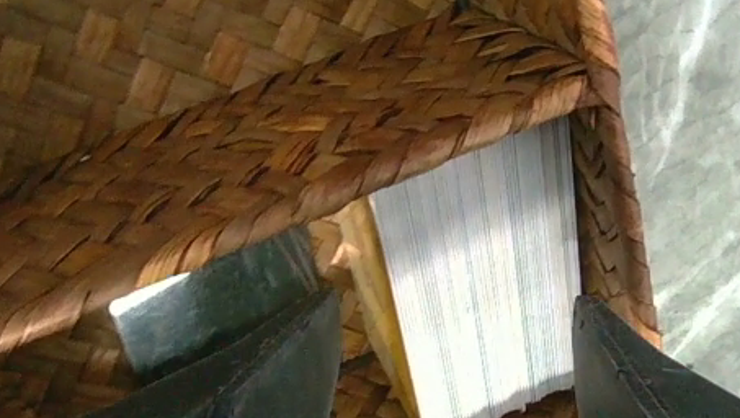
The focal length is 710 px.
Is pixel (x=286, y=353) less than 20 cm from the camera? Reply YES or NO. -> YES.
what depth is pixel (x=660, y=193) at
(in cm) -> Its depth is about 23.4 cm.
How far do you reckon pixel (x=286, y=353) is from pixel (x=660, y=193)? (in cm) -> Just about 17.0 cm.
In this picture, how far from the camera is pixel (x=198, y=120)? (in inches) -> I'd estimate 7.0 in.
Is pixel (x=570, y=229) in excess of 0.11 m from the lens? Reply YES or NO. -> YES.
